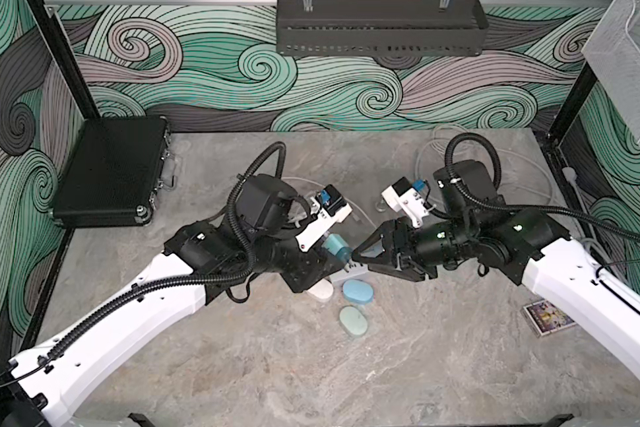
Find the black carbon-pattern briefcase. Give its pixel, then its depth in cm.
(115, 167), 109.1 cm
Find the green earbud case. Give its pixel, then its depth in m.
(352, 319), 0.904 m
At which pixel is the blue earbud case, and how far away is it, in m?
(356, 290), 0.931 m
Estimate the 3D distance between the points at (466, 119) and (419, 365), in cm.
65.5
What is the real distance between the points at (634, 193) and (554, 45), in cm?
36.1
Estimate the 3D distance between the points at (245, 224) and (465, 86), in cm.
80.3
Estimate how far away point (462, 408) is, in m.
0.82
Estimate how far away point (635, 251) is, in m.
0.99
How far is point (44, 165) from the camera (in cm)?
102.6
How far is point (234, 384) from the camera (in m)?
0.84
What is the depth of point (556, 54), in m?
1.10
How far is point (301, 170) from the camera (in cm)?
116.5
